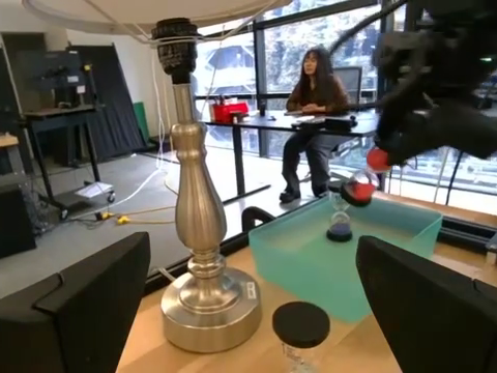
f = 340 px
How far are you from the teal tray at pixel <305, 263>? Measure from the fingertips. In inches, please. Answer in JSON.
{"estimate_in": 13.4}
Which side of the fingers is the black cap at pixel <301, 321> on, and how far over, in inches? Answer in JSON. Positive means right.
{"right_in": 2.2}
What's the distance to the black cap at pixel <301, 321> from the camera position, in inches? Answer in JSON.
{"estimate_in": 10.8}
